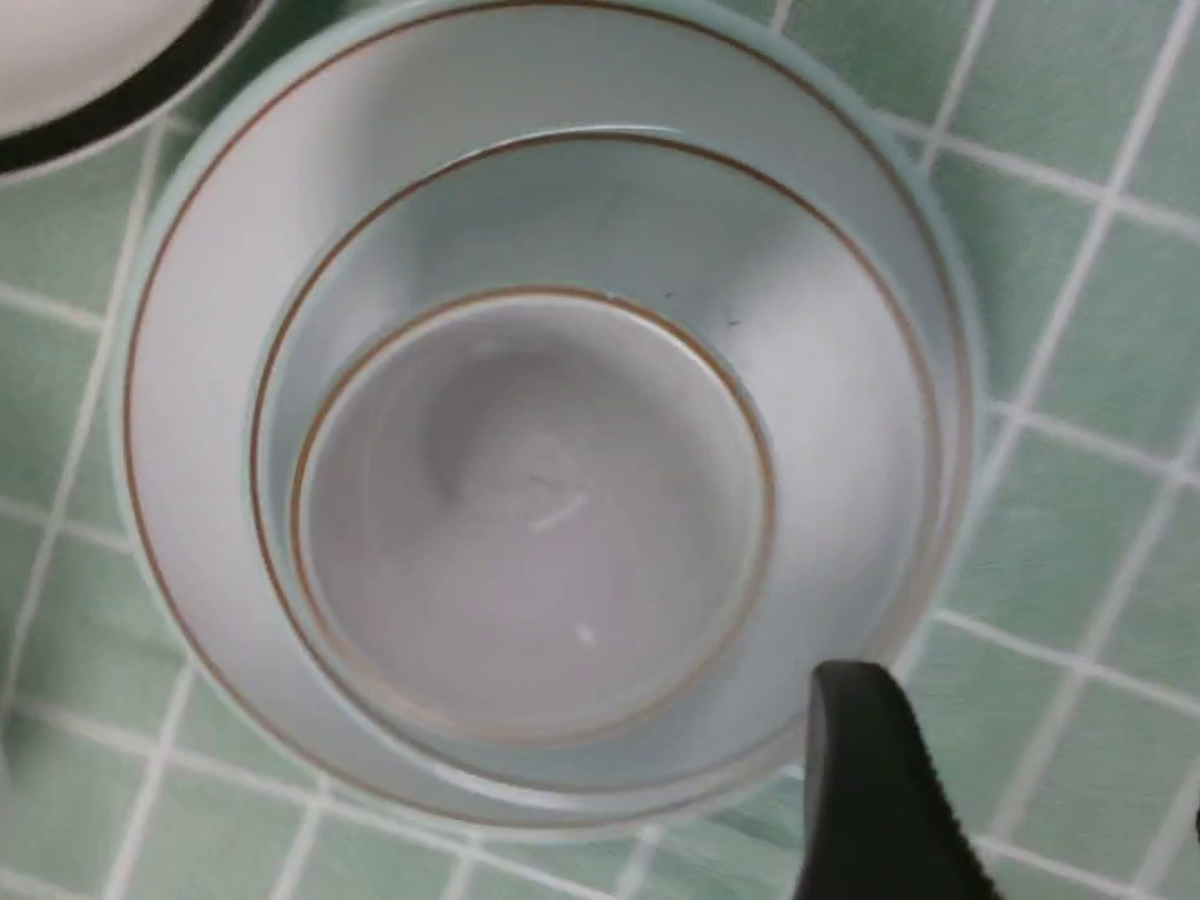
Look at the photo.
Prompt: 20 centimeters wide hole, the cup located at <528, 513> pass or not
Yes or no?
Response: yes

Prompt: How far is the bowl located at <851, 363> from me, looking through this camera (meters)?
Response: 0.230 meters from the camera.

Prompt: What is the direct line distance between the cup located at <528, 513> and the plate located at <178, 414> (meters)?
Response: Roughly 0.074 meters.

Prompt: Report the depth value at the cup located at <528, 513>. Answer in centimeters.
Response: Maybe 24.5 centimeters.

